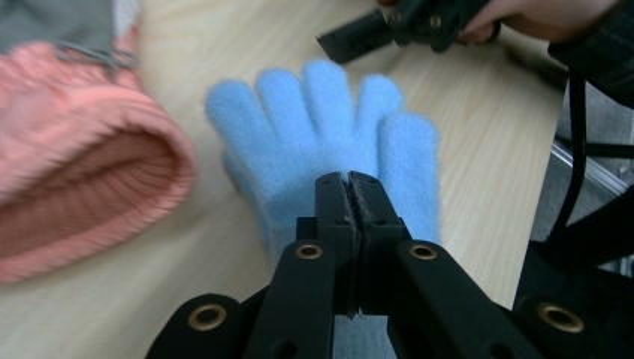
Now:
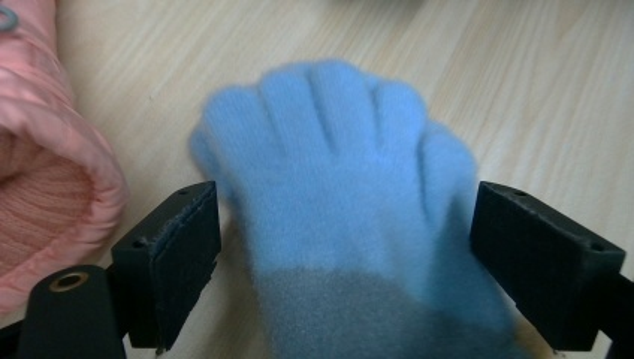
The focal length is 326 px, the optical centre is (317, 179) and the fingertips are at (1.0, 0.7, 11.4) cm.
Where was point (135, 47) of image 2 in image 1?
[185, 79]
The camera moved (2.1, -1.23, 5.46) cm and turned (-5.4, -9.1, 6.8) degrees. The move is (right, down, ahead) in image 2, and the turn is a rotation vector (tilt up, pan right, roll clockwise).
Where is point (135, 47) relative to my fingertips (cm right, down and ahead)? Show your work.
In image 1: (185, 79)
Lens distortion: small
Without the rotation = (185, 79) rotated by (5.4, 9.1, -6.8) degrees = (227, 64)
Shift in x = 227 − 135 = 92 px
Pixels from centre = 227 − 317 = -90 px
Depth = (focal length × move right − pixels from centre × move ahead) / shift = (326 × 2.1 − (-90) × 5.46) / 92 = (684.6 − (-491.4)) / 92 = 1176 / 92 = 12.8 cm
Right of the camera = (x − centre x) × depth / focal length = (135 − 317) × 12.8 / 326 = -7.1 cm
Down from the camera = (y − centre y) × depth / focal length = (47 − 179) × 12.8 / 326 = -5.2 cm
From the fingertips = (right, down, depth) − fingertips = (-7.1, -5.2, 12.8) − (1.0, 0.7, 11.4) = (-8.1, -5.9, 1.4) cm
Is that point where the fingertips would close? no
